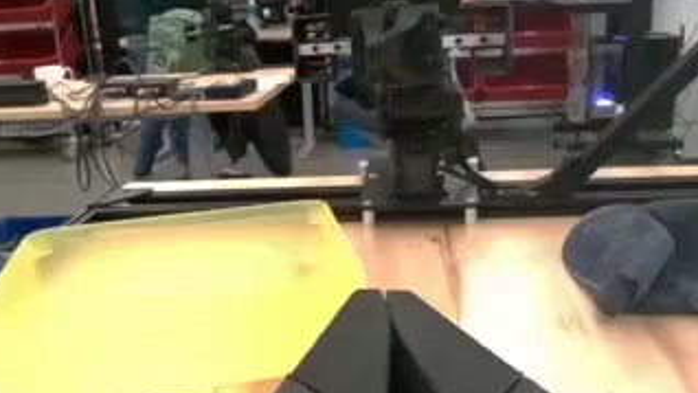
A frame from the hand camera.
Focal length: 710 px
[request] How far does the point at (229, 365) lie from the point of view of this shot? In mm, please. Return JSON.
[reply] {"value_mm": 453}
[request] Along the viewing direction, how far away is the point at (694, 308)? In mm, please. Return JSON.
[reply] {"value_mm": 548}
[request] is the camera less than 700 millimetres away from the point at (71, 339)
Return JSON.
[reply] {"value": true}
[request] Can you tell how far the point at (378, 279) is from the camera? In mm, please. Return JSON.
[reply] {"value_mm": 639}
[request] For my depth test, please say which of the point at (145, 286) and the point at (514, 354) is the farther object. Return JSON.
[reply] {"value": "point at (145, 286)"}
[request] Tell me how far it is between the point at (229, 365) and the point at (694, 308). In mm, please. Return JSON.
[reply] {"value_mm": 354}
[request] Looking at this photo, what's the depth of the point at (31, 18)? In mm, please. Return JSON.
[reply] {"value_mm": 4334}
